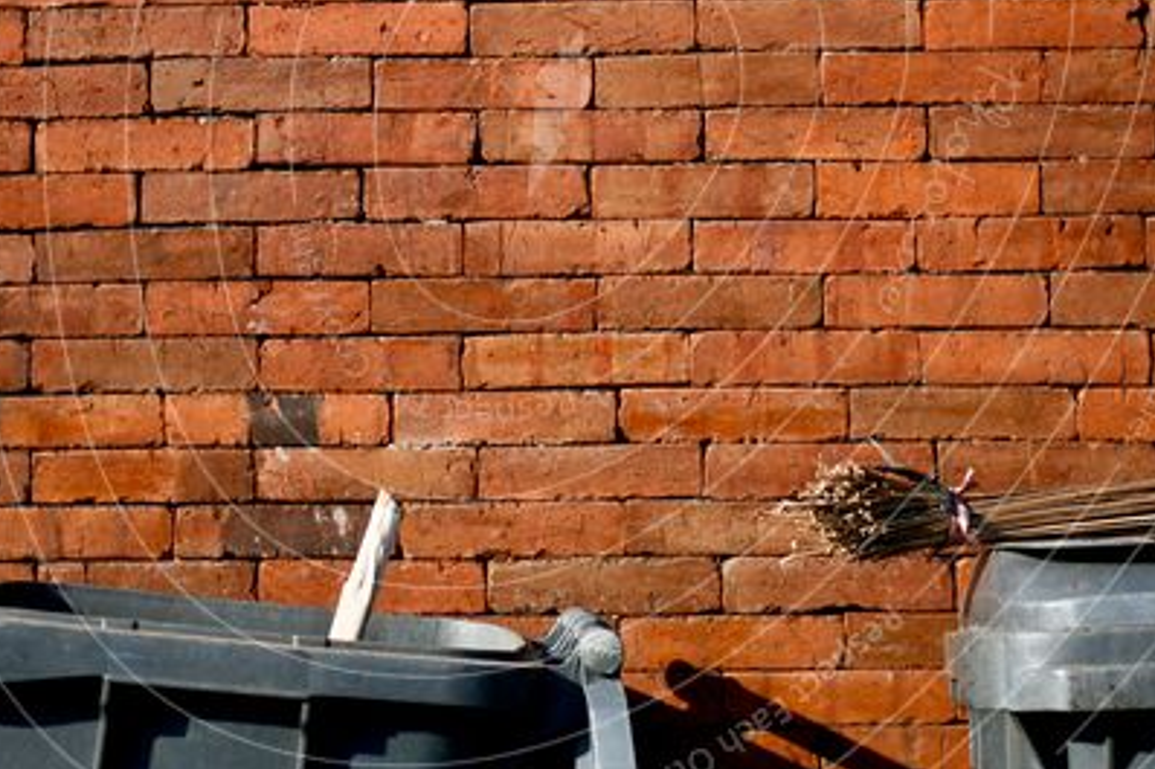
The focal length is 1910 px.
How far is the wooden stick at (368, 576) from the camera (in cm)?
312.5
